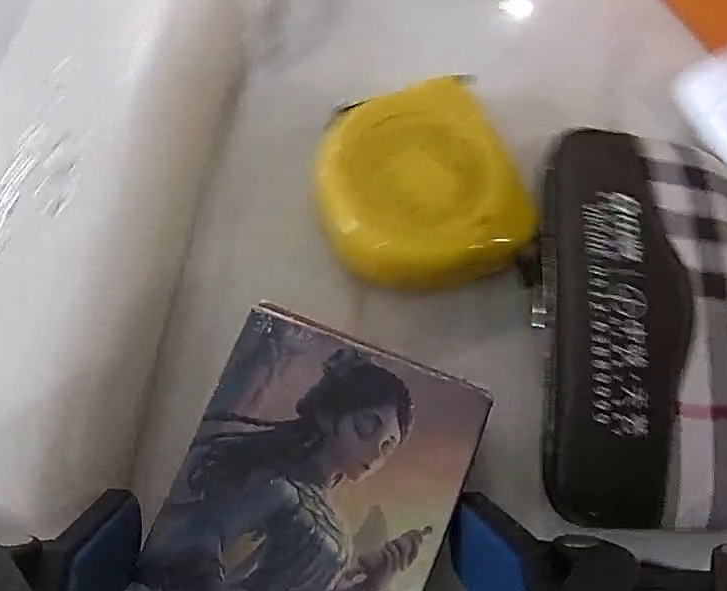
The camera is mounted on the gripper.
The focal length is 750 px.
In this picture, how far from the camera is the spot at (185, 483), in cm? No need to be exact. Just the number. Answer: 14
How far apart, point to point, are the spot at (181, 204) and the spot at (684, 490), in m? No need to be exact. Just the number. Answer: 0.14
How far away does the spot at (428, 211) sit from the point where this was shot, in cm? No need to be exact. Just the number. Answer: 18
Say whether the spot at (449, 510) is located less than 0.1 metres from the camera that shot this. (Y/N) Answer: N
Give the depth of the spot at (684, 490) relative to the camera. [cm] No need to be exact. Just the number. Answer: 16
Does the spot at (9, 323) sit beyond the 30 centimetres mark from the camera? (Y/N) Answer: N
